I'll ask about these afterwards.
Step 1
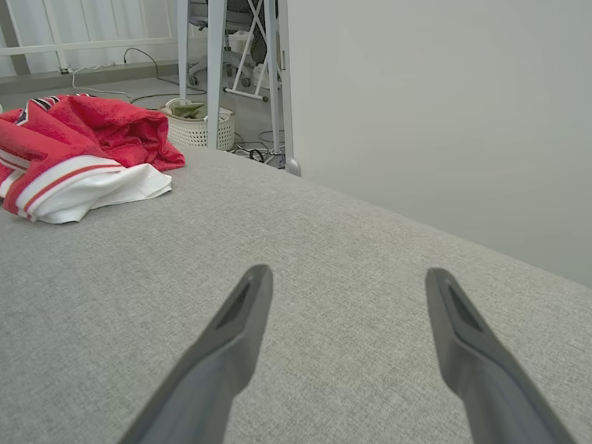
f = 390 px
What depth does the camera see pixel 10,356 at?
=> It's about 0.227 meters away.
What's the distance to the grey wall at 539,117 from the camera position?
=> About 0.431 meters.
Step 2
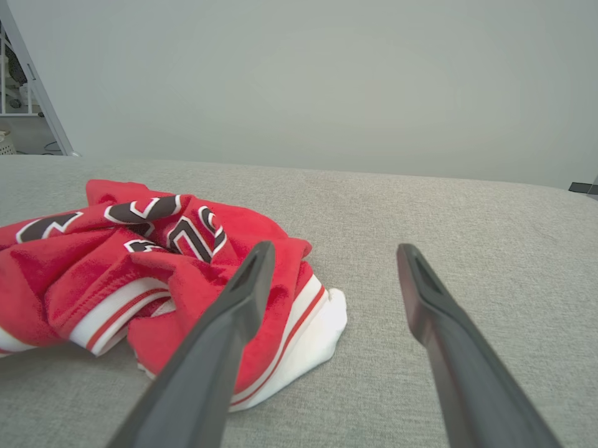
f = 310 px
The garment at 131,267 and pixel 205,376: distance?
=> The distance is about 0.149 meters.
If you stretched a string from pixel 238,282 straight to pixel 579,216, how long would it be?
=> Somewhere around 0.405 meters.
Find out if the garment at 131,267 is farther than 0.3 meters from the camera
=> no
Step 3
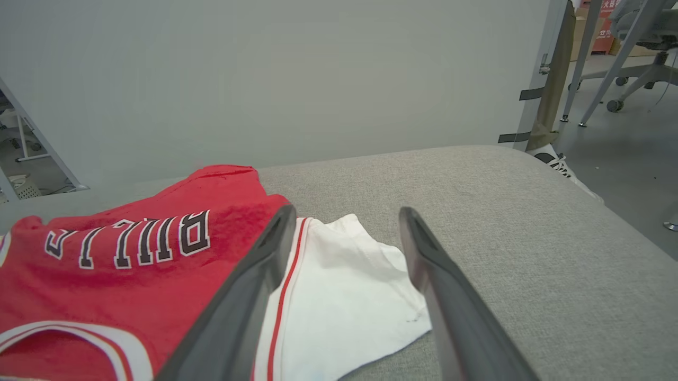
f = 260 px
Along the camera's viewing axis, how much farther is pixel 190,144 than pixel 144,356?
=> By about 0.452 meters.
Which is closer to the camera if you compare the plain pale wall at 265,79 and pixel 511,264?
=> Pixel 511,264.
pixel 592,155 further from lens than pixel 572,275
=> yes
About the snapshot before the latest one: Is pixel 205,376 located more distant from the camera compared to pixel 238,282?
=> no
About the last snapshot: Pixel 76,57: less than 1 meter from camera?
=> yes
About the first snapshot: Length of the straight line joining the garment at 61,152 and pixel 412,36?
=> It's about 0.450 meters.
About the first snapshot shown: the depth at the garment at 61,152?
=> The garment at 61,152 sits about 0.345 meters away.
